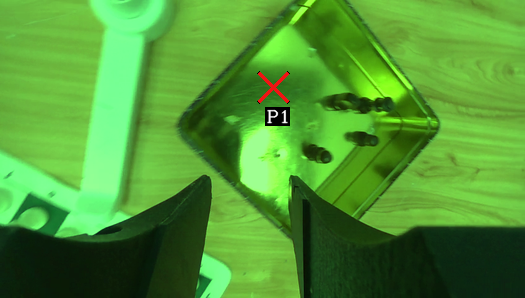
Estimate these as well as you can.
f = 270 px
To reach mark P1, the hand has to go right.
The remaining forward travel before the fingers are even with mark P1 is 0.13 metres.
